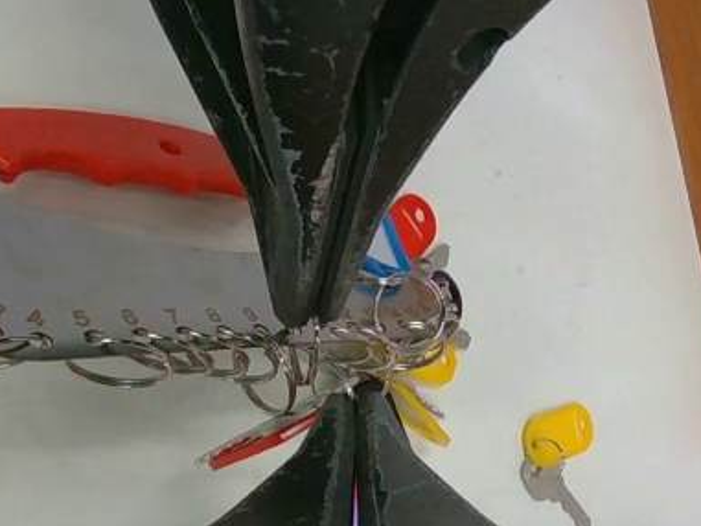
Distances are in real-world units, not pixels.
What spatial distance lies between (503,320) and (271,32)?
227 millimetres

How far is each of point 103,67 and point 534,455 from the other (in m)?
0.215

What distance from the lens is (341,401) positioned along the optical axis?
0.134 m

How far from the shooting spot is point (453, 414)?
27.2 centimetres

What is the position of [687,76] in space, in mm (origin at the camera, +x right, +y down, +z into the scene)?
(190, -105, 410)

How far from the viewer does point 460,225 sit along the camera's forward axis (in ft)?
0.961

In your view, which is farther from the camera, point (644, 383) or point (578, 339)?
point (644, 383)

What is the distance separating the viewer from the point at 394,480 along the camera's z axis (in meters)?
0.093

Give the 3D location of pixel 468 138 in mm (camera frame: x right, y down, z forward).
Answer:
(49, -52, 305)

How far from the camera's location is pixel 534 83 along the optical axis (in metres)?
0.340

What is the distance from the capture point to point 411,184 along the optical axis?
28.0 centimetres

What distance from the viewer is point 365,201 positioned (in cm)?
13.0

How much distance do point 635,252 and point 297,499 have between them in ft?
1.071

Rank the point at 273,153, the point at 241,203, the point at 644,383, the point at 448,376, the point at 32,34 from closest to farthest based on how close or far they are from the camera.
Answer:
the point at 273,153, the point at 32,34, the point at 241,203, the point at 448,376, the point at 644,383

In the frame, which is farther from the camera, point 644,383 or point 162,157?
point 644,383

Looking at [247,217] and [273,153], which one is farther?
[247,217]

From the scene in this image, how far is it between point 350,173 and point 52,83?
117mm

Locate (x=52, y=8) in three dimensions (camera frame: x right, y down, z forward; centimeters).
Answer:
(-8.2, -7.0, 20.6)

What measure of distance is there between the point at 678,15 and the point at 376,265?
30.4 cm

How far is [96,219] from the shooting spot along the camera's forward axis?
0.659ft

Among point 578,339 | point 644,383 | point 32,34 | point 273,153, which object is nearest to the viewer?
point 273,153

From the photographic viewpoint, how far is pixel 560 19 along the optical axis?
1.192 ft

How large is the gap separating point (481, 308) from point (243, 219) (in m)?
0.112
